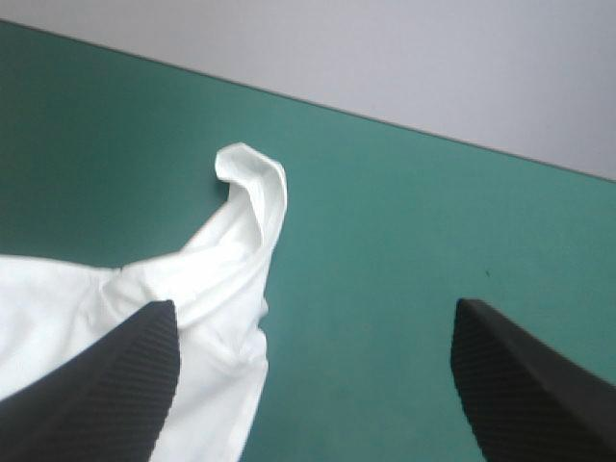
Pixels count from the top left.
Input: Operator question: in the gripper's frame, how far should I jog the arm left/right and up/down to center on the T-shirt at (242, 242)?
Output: left: 47mm and down: 65mm
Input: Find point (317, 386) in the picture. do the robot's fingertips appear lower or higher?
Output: higher
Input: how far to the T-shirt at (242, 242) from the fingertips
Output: 212mm
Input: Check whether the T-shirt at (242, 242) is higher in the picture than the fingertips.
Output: yes
